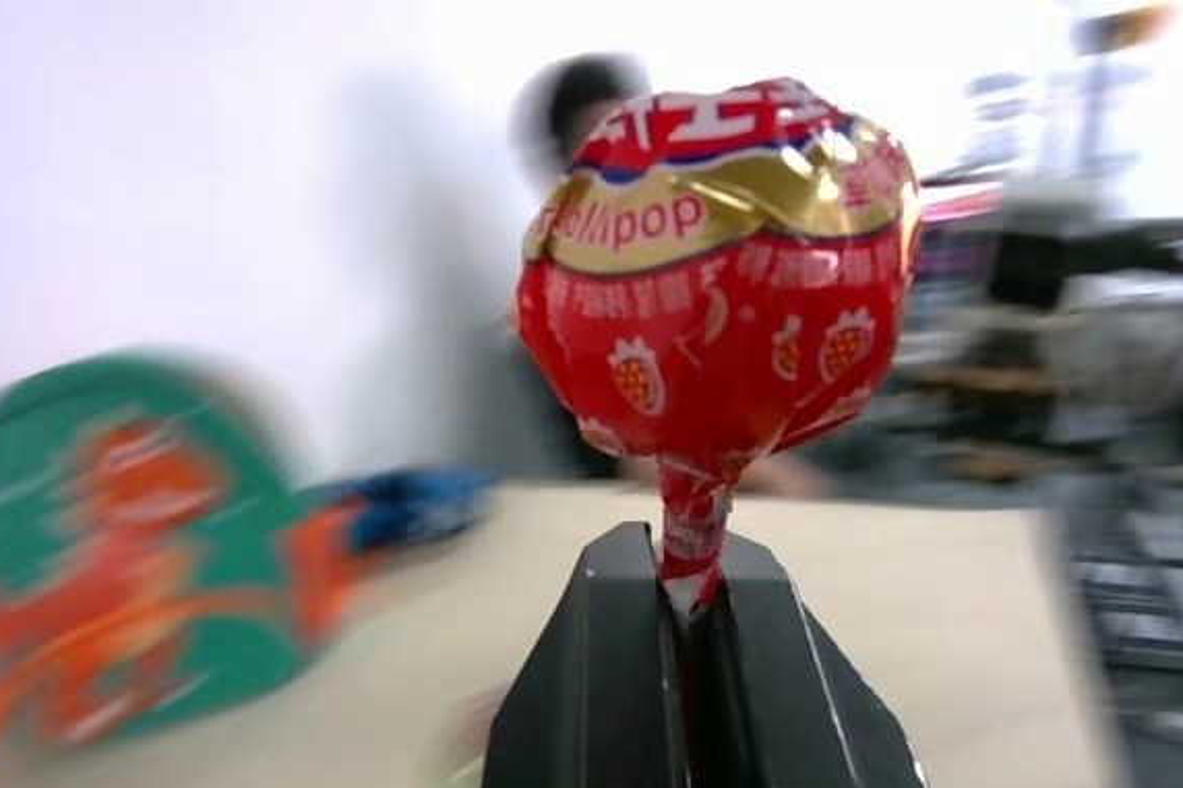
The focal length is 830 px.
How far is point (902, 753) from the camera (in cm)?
6.3
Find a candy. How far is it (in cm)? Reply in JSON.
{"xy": [716, 298], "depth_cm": 6.7}
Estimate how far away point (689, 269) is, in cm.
6.7
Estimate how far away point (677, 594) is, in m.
0.08
